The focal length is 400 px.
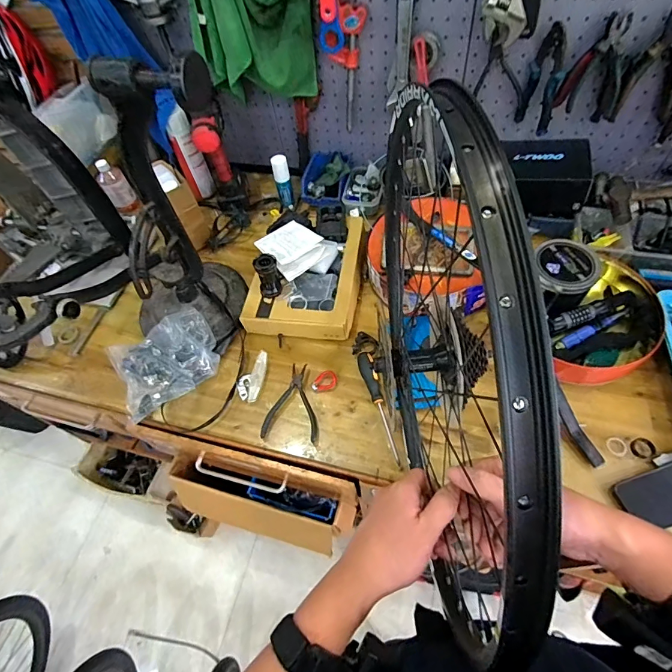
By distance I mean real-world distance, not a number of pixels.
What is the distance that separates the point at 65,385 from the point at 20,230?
0.440 meters

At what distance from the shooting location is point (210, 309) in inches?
34.40

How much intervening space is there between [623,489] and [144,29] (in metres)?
1.325

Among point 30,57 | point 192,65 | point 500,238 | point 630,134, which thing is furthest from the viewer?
point 30,57

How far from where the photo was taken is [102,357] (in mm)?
904

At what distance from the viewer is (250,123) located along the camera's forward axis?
108.9cm

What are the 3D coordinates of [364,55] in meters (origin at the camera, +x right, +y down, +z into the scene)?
(0.061, -0.600, 0.859)

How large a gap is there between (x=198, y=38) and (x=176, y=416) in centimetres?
80.2

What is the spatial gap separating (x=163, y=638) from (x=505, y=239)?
161.0 cm

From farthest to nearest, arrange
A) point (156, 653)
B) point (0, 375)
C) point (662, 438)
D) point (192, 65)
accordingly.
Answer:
point (156, 653)
point (0, 375)
point (662, 438)
point (192, 65)

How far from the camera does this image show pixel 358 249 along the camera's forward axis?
3.048 feet

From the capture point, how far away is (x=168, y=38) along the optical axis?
3.042ft

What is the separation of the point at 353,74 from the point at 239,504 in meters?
1.039

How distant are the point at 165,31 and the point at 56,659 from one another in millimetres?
1822

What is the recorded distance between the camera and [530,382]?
0.203 metres

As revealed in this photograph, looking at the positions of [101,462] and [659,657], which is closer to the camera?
[659,657]

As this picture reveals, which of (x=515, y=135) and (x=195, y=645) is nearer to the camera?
(x=515, y=135)

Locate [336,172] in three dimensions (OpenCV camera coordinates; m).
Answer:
(0.002, -0.421, 1.035)

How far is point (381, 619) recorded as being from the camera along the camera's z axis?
1242mm

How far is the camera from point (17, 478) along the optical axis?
1.689m

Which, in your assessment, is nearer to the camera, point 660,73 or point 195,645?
point 660,73

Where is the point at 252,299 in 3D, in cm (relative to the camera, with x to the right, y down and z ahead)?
(-18.1, -8.0, 86.8)

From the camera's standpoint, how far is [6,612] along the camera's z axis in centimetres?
111.5
